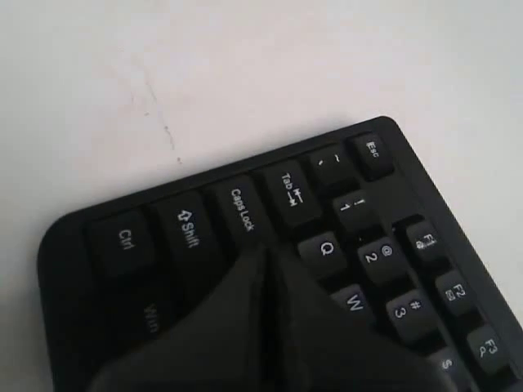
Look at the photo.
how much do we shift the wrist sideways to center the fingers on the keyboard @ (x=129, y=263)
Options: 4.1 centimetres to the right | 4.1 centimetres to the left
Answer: 4.1 centimetres to the left
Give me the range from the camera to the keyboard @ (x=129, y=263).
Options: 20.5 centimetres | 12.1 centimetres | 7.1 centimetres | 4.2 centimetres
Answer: 12.1 centimetres
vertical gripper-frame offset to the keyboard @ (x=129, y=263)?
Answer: 0.8 centimetres up
